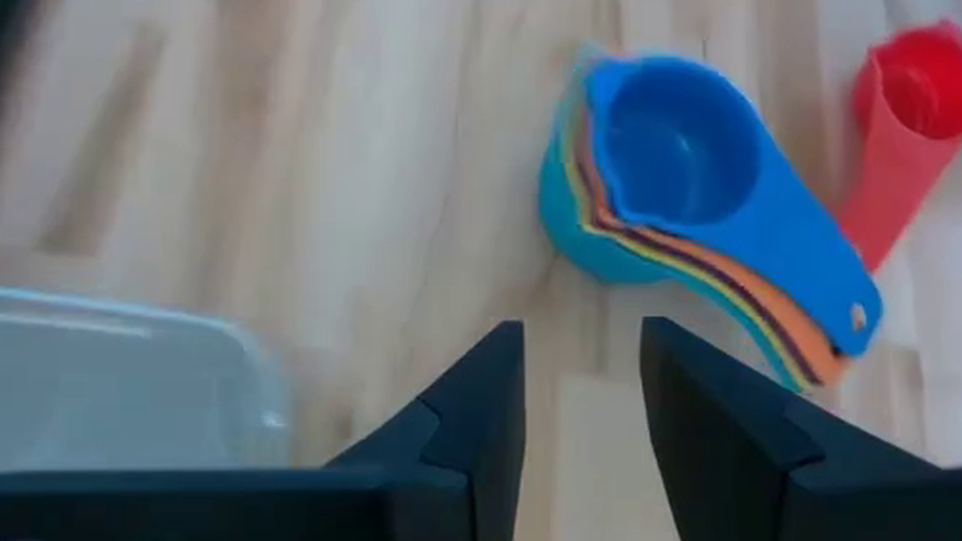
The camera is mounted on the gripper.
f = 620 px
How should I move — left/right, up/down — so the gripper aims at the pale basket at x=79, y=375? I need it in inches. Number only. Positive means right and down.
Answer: [-6.1, 2.1]
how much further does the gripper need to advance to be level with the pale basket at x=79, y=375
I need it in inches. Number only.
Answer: 3.0
